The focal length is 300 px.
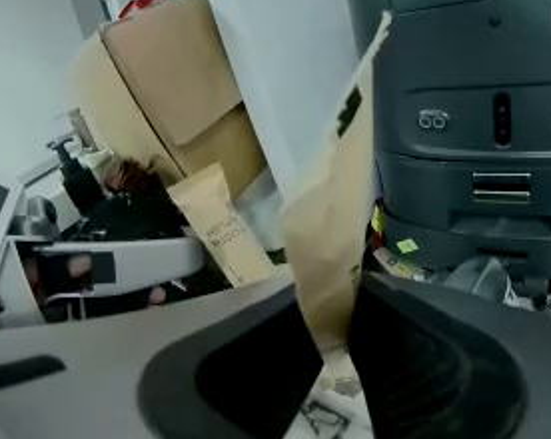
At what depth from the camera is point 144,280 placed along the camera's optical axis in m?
0.21

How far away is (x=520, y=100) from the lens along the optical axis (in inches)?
12.76

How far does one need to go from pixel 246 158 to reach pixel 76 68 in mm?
497

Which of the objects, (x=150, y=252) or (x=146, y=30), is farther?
(x=146, y=30)

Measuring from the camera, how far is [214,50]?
567mm

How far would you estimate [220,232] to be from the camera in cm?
27.0

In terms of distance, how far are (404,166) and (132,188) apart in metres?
0.57

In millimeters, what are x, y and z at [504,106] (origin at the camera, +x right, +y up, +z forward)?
(342, 151, 346)

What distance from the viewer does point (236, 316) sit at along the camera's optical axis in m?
0.09

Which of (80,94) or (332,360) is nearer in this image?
(332,360)

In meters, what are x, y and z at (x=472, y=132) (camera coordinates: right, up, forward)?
(0.318, 0.126, 0.409)

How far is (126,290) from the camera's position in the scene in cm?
20.1

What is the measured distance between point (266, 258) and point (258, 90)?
412 mm

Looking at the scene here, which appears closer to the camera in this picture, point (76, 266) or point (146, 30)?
point (76, 266)

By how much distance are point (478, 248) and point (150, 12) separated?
2.652ft

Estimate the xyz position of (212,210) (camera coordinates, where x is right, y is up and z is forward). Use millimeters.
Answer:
(-54, 7, 266)

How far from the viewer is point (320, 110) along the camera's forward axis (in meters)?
0.68

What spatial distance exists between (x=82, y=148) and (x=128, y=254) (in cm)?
101.2

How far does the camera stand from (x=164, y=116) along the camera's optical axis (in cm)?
55.1

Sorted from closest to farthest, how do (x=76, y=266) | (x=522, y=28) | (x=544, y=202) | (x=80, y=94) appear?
(x=76, y=266), (x=522, y=28), (x=544, y=202), (x=80, y=94)

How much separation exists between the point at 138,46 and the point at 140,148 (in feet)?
0.81

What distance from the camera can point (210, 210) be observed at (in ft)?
0.87

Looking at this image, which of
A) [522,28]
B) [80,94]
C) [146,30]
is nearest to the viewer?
[522,28]
